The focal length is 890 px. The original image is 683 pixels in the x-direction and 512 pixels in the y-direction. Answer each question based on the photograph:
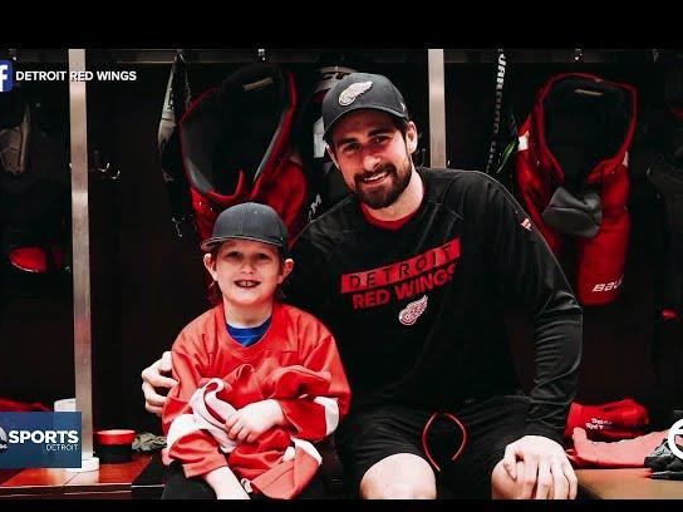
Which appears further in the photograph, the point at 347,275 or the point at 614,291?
the point at 614,291

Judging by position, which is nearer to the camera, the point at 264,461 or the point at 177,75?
the point at 264,461

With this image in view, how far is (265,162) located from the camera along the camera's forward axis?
2827mm

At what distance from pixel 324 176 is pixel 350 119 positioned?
40 centimetres

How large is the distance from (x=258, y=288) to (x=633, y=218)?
1478 millimetres

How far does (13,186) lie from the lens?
3.04 m

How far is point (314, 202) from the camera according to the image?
2885mm

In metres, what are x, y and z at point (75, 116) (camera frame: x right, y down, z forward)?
(-0.82, -0.43, 2.75)

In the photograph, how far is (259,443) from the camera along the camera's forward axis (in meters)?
2.37

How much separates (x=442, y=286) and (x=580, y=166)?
849 mm

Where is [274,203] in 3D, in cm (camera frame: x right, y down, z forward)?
(-22, -17, 286)

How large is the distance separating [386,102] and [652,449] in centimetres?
131

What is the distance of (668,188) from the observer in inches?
123

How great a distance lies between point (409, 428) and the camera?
2518mm

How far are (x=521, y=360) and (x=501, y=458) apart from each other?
32.6 inches

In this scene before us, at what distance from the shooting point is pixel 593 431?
9.82 ft

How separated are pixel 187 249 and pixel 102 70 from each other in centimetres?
74

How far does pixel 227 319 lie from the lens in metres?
2.53

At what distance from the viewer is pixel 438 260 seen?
2.52 m

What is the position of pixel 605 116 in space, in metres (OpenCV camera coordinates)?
(0.90, -0.48, 3.05)
